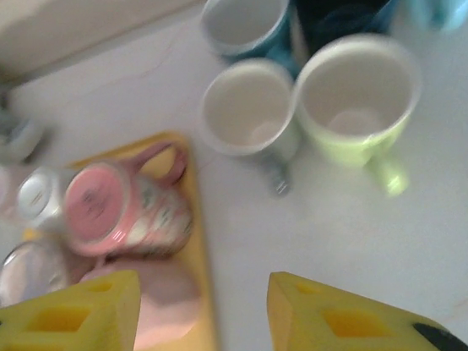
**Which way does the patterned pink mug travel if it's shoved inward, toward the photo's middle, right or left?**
Right

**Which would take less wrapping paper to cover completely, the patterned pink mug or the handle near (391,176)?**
The handle

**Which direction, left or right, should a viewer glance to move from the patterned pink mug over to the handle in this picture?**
Right

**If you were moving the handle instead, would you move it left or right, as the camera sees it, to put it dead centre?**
Left

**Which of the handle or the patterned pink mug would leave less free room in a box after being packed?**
The patterned pink mug

